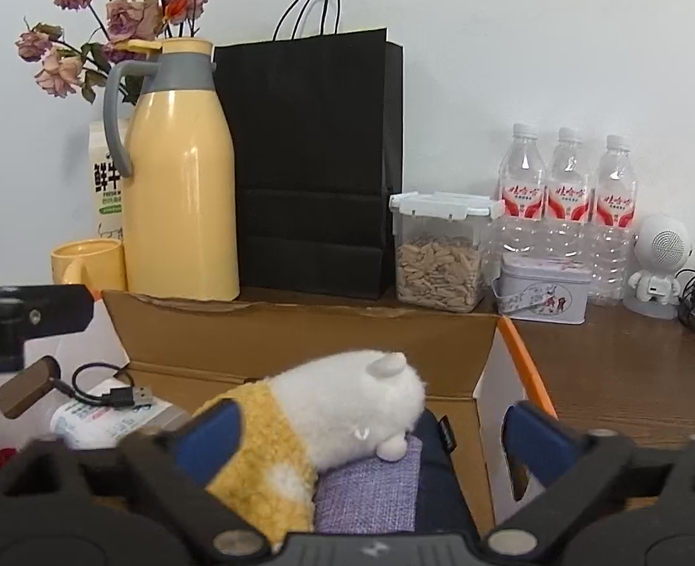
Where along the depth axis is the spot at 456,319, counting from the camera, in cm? 31.9
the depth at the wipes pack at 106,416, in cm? 22.8
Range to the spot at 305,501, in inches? 7.0
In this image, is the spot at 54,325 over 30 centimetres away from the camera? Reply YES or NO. NO
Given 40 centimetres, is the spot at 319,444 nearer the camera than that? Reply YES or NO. YES
